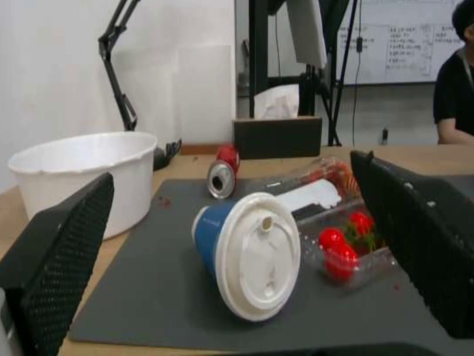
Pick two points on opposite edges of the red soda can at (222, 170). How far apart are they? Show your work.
Physical size ~ 5.0 cm
Opposite edges: (209, 168), (236, 173)
Size in the image = sqrt((236 - 209)**2 + (173 - 168)**2) = 27 px
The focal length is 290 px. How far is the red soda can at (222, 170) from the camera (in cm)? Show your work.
Distance from the camera = focal length * physical size / size in the image = 290 * 5.0 / 27 = 53.7 cm
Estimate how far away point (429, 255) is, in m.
0.078
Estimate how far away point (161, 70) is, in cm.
85.6
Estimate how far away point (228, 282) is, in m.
0.250
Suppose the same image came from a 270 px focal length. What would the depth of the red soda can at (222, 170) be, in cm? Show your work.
Distance from the camera = focal length * physical size / size in the image = 270 * 5.0 / 27 = 50.0 cm
